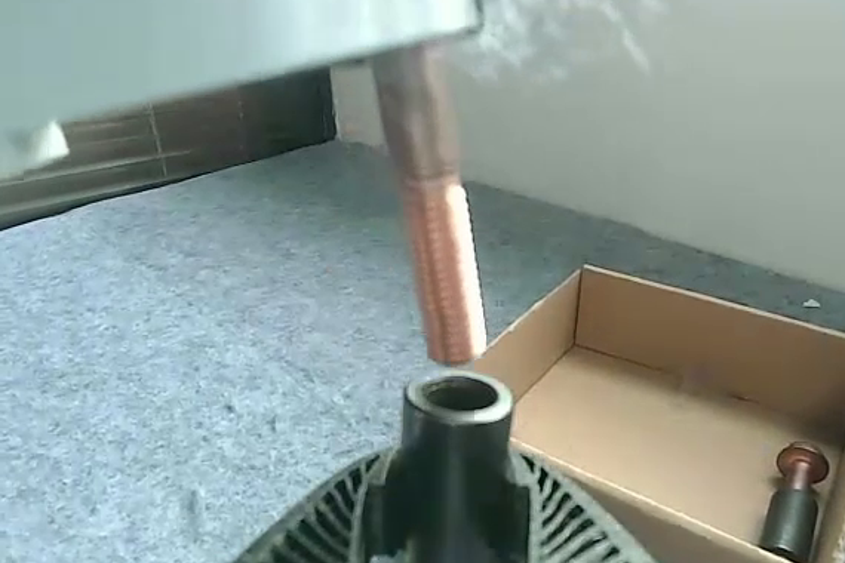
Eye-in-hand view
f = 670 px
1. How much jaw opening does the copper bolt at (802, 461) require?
~1.8 centimeters
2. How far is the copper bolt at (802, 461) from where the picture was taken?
~28.5 centimeters
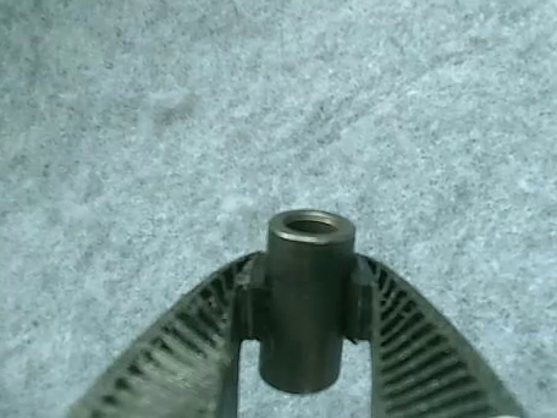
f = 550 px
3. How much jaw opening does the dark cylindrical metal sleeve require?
~1.5 centimeters
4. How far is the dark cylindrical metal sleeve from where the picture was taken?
~10.9 centimeters
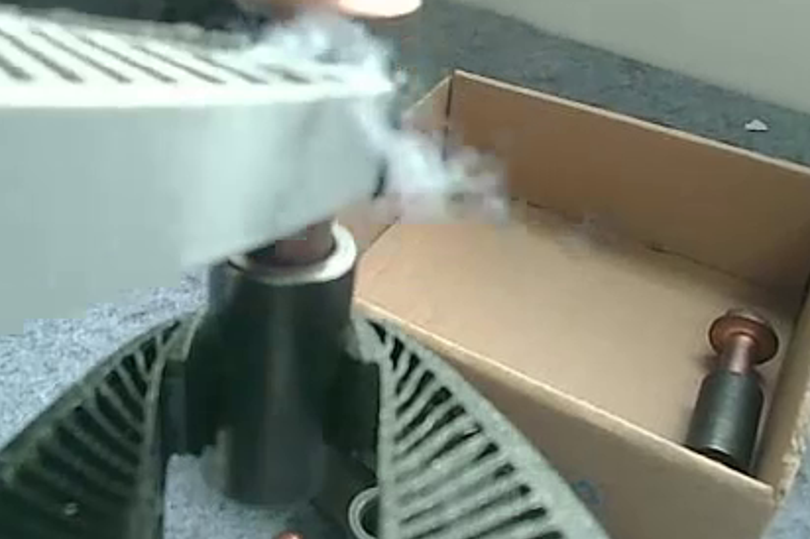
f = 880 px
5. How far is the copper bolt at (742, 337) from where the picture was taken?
~28.4 centimeters
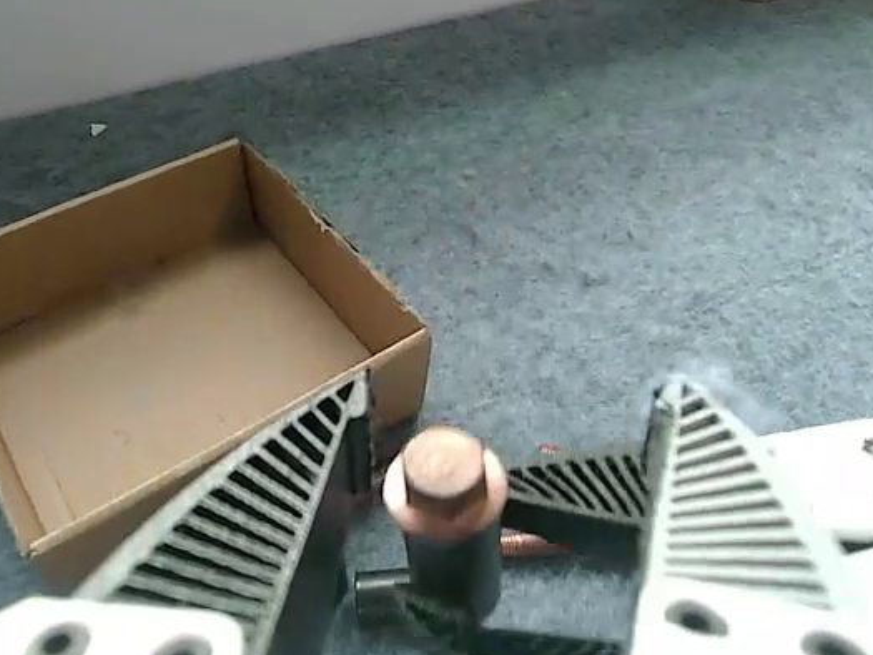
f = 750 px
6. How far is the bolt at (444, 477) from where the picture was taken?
~12.6 centimeters
